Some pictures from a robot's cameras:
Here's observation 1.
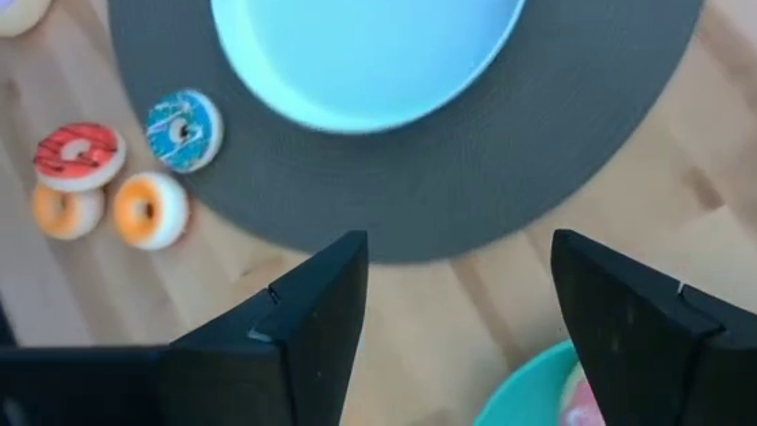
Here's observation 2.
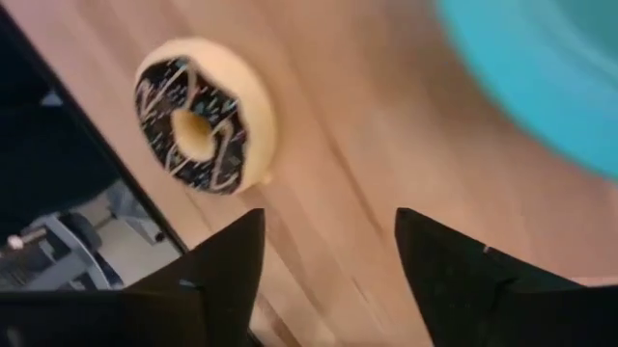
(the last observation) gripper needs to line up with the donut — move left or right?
left
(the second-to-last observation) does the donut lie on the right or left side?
left
